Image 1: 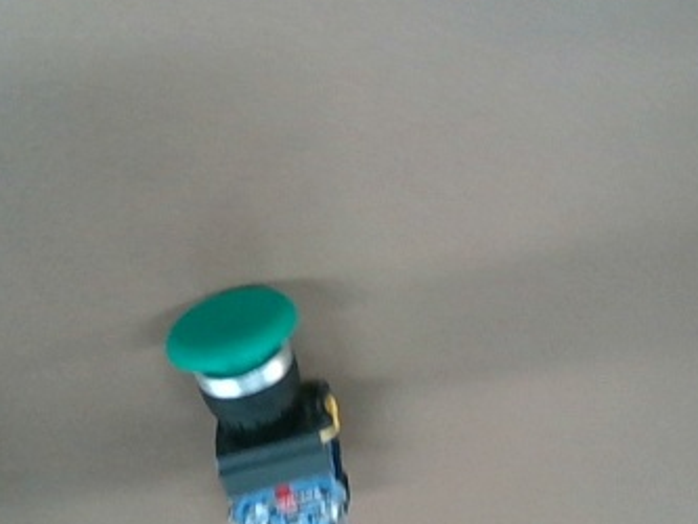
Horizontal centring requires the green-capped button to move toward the right.
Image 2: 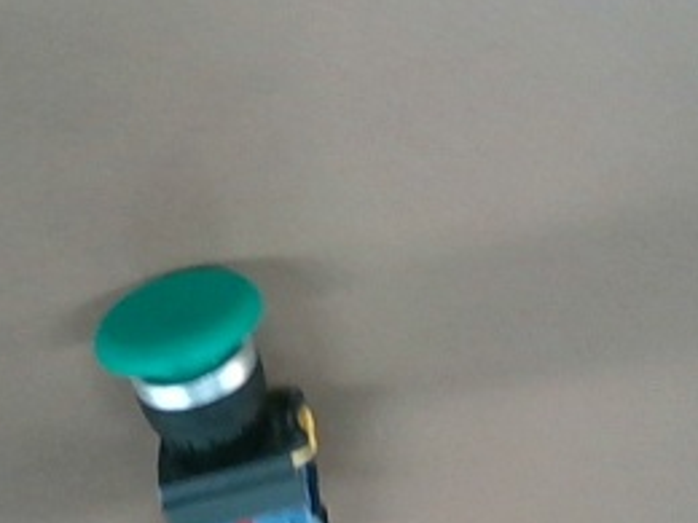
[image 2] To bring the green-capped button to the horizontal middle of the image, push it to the right.
